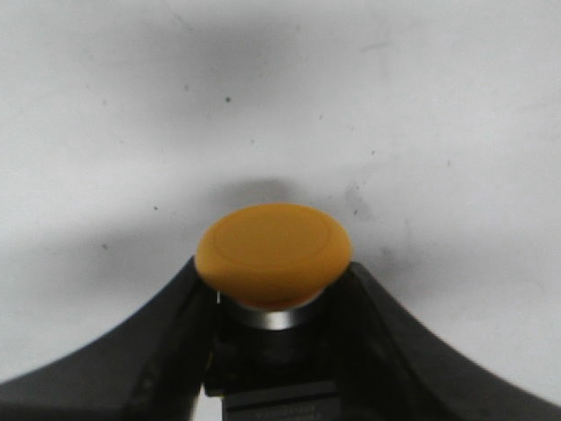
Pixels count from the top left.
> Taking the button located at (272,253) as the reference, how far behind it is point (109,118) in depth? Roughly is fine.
4 cm.
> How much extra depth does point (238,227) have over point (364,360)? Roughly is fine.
2 cm.
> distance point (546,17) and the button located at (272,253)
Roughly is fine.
13 cm.
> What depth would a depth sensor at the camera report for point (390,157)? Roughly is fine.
16 cm.
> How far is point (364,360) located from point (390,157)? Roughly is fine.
9 cm.
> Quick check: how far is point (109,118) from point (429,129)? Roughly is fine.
11 cm.
